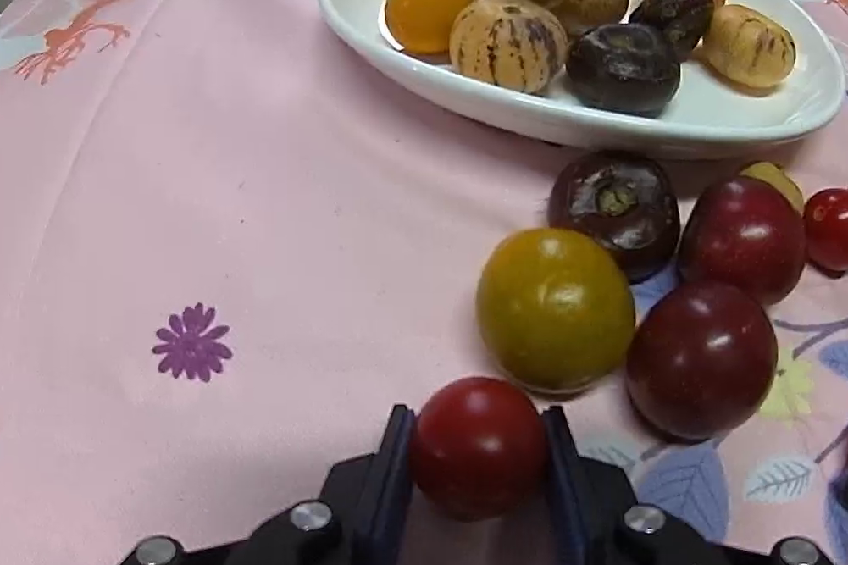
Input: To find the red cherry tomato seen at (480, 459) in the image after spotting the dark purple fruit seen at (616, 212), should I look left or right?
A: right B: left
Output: B: left
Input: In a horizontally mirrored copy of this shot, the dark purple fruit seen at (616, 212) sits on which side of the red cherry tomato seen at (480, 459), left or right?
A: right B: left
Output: B: left
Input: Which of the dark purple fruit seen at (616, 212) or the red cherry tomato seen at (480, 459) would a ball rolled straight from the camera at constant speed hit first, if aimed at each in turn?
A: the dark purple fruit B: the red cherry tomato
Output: B: the red cherry tomato
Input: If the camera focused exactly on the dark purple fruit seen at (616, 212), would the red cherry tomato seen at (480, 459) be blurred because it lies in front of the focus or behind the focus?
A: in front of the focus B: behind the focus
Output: A: in front of the focus
